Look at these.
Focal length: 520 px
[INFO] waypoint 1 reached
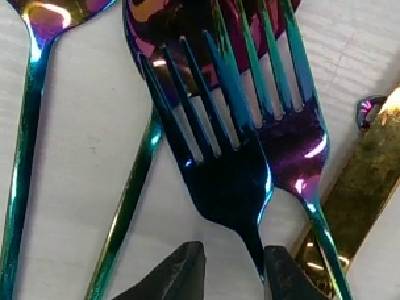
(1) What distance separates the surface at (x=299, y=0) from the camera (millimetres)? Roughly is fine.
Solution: 127 millimetres
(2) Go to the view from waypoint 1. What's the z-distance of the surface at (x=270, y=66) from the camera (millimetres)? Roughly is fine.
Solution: 133 millimetres
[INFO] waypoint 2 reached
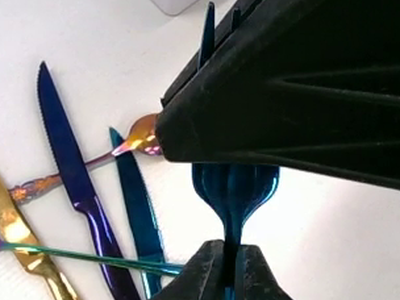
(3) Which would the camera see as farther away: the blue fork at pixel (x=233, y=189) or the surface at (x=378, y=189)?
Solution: the surface at (x=378, y=189)
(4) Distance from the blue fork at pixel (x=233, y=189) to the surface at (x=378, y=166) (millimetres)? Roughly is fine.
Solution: 40 millimetres
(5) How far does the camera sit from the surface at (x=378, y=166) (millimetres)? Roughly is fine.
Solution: 110 millimetres
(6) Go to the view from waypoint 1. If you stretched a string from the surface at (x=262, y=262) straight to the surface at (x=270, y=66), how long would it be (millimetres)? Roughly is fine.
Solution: 58 millimetres
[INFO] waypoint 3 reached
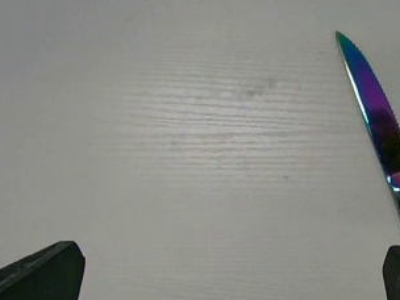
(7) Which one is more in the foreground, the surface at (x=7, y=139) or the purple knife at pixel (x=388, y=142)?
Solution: the purple knife at pixel (x=388, y=142)
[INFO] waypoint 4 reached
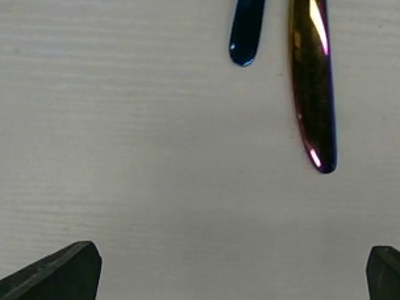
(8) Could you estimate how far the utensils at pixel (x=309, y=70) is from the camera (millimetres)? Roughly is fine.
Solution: 208 millimetres
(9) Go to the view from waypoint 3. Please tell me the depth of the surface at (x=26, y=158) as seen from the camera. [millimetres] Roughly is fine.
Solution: 356 millimetres
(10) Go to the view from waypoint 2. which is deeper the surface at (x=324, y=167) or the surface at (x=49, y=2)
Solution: the surface at (x=49, y=2)
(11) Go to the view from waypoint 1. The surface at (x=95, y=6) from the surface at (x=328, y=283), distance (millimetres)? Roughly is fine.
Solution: 105 millimetres
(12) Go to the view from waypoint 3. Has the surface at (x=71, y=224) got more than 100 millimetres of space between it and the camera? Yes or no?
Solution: yes
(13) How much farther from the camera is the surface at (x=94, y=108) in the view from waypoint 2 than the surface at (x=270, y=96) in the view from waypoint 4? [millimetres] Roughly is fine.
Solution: 199 millimetres
